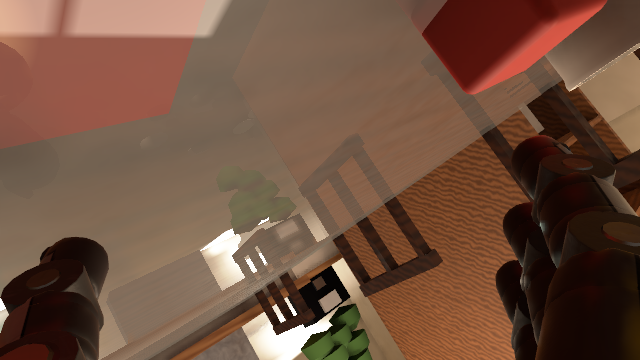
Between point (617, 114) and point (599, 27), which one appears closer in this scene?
point (599, 27)

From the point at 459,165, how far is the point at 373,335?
157.78 inches

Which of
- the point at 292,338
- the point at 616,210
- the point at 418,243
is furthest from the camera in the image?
the point at 292,338

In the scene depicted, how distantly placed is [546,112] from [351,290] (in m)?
3.697

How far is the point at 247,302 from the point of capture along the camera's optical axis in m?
2.455

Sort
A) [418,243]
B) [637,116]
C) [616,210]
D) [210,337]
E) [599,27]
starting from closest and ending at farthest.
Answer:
[616,210] → [599,27] → [418,243] → [210,337] → [637,116]

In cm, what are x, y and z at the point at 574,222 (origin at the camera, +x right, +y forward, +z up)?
(4.8, 7.5, -0.8)

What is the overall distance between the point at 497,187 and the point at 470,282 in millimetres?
630

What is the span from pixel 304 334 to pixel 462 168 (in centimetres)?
365.2

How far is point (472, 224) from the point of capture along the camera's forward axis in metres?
2.185

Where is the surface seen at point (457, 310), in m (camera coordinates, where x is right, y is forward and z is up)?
(0.842, 2.445, -0.799)

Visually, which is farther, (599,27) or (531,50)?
(599,27)

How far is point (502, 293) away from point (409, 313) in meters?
2.815

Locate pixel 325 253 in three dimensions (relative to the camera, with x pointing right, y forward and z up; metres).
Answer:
(0.046, 3.325, -0.612)

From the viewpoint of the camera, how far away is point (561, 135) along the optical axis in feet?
8.263

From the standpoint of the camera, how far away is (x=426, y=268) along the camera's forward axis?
1.355 metres

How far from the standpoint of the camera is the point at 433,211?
2.343 metres

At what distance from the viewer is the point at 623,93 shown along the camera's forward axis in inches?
105.58

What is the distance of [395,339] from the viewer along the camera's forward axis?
294.1 cm

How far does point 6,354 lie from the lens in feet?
0.268

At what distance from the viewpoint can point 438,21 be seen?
16.8 centimetres

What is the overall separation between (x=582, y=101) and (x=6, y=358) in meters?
2.864

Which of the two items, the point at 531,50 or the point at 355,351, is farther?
the point at 355,351
